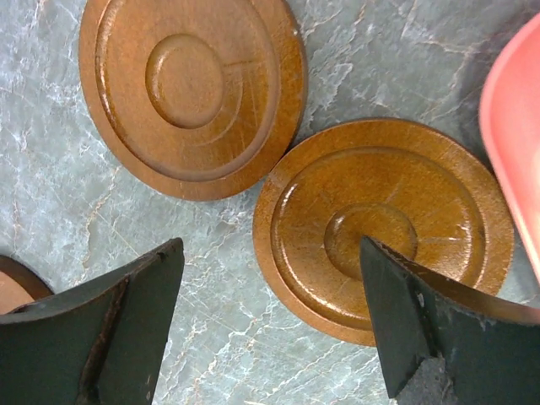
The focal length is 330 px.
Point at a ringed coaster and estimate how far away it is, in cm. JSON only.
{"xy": [394, 181], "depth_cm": 13.6}
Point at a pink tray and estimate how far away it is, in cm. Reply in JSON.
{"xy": [510, 94], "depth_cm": 11.6}
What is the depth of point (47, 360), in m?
0.06
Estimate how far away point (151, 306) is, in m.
0.11
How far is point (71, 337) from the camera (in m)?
0.07
